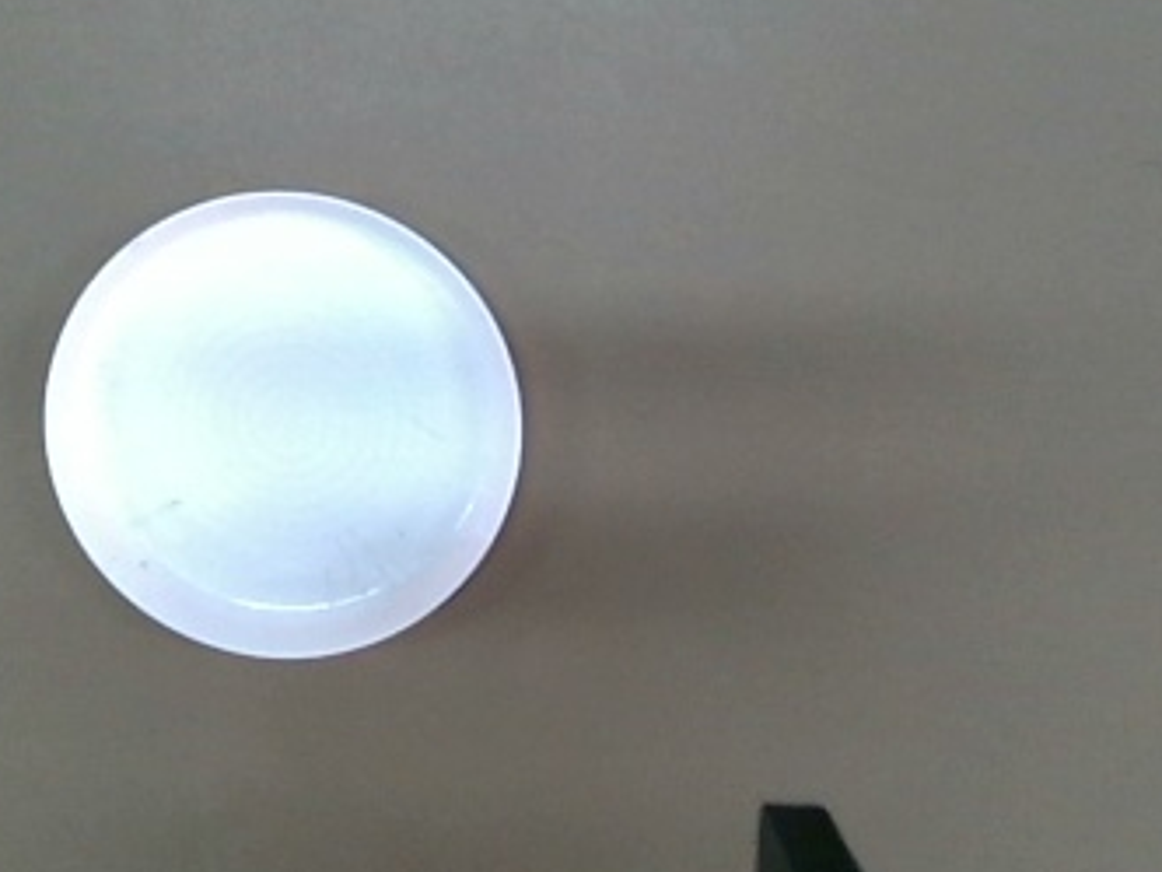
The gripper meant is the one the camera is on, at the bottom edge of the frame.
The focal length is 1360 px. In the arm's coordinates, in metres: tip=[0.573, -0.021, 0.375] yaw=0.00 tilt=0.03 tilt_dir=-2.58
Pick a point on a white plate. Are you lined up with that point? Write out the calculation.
White plate: at (285, 397)
Spot straight below the gripper: (445, 371)
Gap right in the image ≈ -0.064 m
Gap up in the image ≈ -0.010 m
Image right, in the arm's axes = (cos(yaw), sin(yaw)) = (cos(0.00), sin(0.00)) = (1.000, 0.000)
Image up, in the arm's axes = (-sin(yaw), cos(yaw)) = (0.000, 1.000)
Move = gap right · image right + gap up · image up = -0.064 · (1.000, 0.000) + (-0.010) · (0.000, 1.000) = (-0.064, -0.010) m
Target = tip + move = (0.573, -0.021) + (-0.064, -0.010) = (0.509, -0.031) m
Length of the move = √((-0.064)² + (-0.010)²) = 0.065 m
Lined up (within 0.02 m)? 0.065 ≥ 0.02, so no
